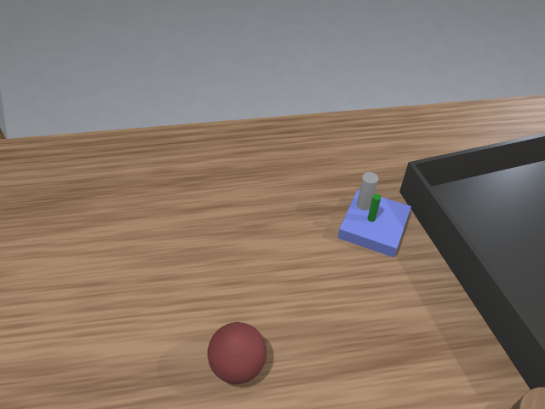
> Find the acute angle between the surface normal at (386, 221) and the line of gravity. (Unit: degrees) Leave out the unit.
0
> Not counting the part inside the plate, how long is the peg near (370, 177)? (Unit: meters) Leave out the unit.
0.040
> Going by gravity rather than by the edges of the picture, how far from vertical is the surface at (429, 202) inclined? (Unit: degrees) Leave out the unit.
0
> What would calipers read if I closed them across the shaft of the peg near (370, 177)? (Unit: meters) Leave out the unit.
0.016
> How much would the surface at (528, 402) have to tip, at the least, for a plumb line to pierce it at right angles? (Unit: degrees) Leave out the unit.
0
